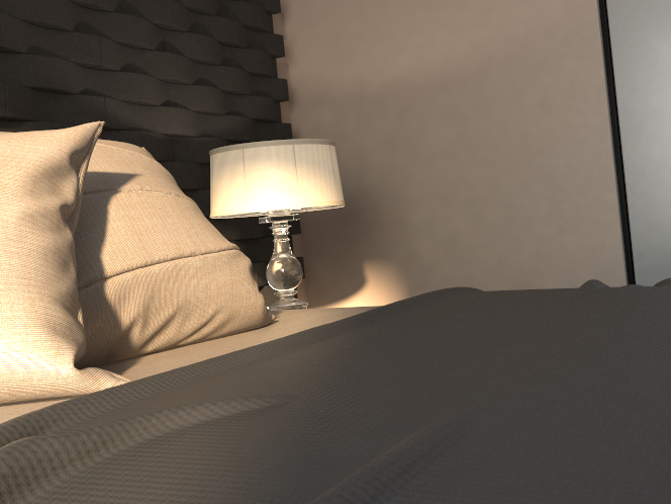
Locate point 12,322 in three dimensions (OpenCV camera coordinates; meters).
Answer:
(-0.37, 0.08, 1.09)

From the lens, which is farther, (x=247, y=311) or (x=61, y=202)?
(x=247, y=311)

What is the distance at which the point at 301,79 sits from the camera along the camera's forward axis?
414 cm

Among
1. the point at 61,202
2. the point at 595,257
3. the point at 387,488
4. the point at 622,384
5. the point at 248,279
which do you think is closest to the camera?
the point at 387,488

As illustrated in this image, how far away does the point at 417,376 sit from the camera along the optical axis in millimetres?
918

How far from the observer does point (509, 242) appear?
372 cm

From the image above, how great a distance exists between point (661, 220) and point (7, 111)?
2410 millimetres

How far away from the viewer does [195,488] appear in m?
0.65

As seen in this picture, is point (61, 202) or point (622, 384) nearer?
point (622, 384)

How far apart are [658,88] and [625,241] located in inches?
24.9

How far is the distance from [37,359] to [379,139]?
3004 millimetres

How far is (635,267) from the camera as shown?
3531 millimetres

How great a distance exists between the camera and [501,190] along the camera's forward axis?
3722 mm

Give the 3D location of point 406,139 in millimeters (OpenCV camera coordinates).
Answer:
(316, -500, 3913)

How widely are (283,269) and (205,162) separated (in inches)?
24.4

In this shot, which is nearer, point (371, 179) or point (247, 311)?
point (247, 311)

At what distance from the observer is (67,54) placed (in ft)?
9.31

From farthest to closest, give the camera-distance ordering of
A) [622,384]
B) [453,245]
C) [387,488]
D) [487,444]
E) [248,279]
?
[453,245]
[248,279]
[622,384]
[487,444]
[387,488]

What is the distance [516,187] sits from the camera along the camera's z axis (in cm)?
369

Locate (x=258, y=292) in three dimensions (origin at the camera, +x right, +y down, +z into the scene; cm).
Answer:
(-14, 7, 166)

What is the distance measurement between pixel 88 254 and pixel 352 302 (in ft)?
9.01

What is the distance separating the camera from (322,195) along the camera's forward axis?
9.69 feet

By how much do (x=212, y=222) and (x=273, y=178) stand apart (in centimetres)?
66
